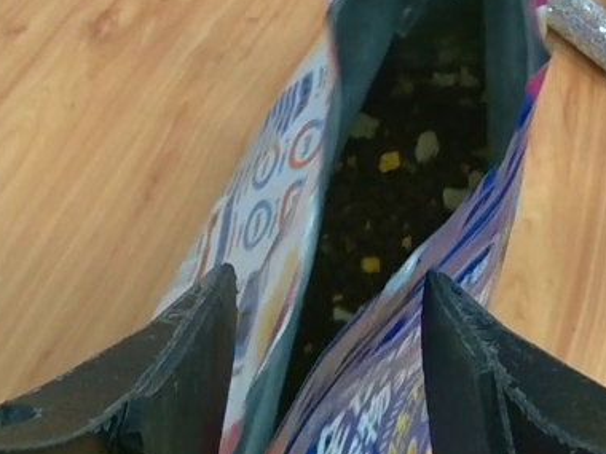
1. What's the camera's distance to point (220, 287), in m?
0.133 meters
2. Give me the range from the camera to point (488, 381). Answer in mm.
90 millimeters
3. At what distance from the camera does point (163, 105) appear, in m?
0.549 meters
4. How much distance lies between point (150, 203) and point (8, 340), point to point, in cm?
13.1 centimeters
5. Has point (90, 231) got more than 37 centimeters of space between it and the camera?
Yes
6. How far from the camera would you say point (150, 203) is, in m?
0.509 meters
